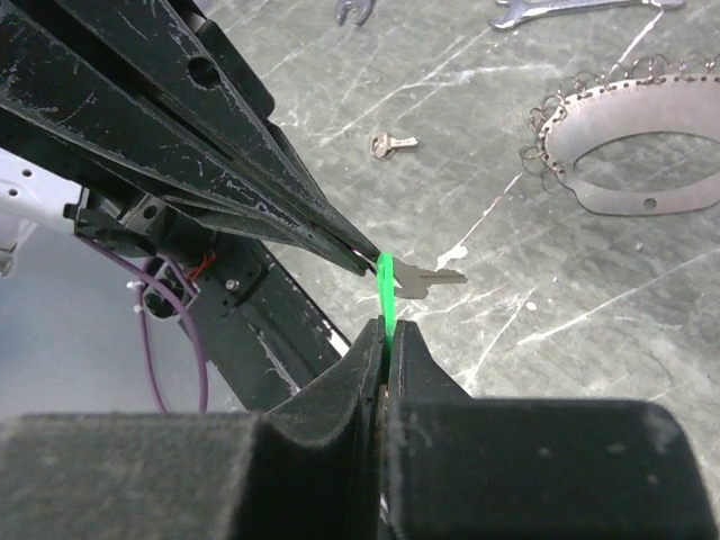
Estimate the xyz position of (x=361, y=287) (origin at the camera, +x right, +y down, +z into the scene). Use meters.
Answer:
(0.003, 0.016, 0.464)

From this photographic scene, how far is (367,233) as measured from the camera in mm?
476

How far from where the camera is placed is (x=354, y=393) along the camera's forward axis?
87 millimetres

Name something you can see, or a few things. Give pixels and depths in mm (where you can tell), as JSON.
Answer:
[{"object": "keyring", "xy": [659, 145]}, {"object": "plain silvery key", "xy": [392, 144], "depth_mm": 478}]

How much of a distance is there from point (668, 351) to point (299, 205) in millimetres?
307

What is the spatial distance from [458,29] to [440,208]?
190mm

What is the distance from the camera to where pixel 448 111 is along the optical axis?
0.464 meters

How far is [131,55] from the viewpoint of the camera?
13.6 centimetres

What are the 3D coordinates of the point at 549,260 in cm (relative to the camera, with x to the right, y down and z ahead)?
(15.6, -0.8, 38.7)

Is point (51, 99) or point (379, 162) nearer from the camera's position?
point (51, 99)

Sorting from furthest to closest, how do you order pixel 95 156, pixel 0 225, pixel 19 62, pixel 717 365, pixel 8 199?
pixel 0 225 > pixel 8 199 > pixel 717 365 > pixel 95 156 > pixel 19 62

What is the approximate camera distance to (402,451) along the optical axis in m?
0.032

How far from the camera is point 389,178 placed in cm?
47.7

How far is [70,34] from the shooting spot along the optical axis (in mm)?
132

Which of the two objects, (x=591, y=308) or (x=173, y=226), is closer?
(x=591, y=308)

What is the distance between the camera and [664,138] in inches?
14.38

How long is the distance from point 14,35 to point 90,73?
0.016m

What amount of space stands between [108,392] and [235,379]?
182 mm
